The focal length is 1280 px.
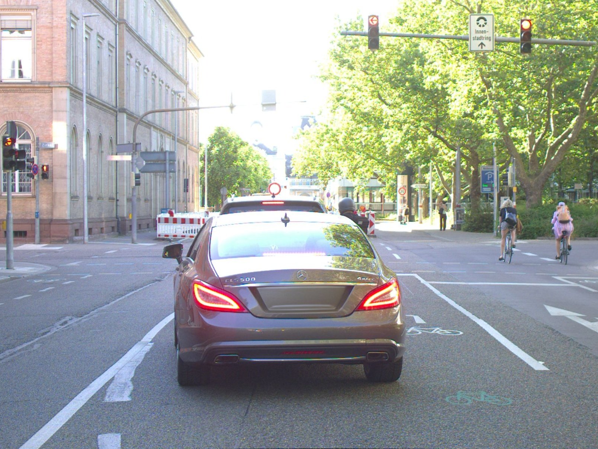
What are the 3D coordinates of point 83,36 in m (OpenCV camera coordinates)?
(-8.49, -7.36, 50.72)

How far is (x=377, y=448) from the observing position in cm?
797

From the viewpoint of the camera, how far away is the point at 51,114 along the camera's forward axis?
48485mm

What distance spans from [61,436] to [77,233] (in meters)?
40.5

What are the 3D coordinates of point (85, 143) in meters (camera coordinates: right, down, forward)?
(-8.47, -3.18, 50.86)

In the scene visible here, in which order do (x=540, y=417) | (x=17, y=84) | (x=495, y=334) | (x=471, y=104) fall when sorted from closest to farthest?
(x=540, y=417) → (x=495, y=334) → (x=17, y=84) → (x=471, y=104)

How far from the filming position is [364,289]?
971cm

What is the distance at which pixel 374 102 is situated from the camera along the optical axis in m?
76.8

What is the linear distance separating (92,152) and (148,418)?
43.0 meters

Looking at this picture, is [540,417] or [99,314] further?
[99,314]

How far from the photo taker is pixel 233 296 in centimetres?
977

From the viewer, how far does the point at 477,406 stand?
966 cm

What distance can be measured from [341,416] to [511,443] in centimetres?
152

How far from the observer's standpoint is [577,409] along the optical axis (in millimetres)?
9595

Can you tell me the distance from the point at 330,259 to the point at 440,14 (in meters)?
43.8

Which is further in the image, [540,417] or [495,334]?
[495,334]

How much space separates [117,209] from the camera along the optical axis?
57.6m

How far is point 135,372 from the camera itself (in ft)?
38.2

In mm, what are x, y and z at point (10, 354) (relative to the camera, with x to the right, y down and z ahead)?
(-3013, 1351, 13440)

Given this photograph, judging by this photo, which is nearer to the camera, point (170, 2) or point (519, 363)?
point (519, 363)

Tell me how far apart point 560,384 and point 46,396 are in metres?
4.28

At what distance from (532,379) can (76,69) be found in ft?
129

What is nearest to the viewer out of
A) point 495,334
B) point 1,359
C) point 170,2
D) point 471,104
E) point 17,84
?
point 1,359
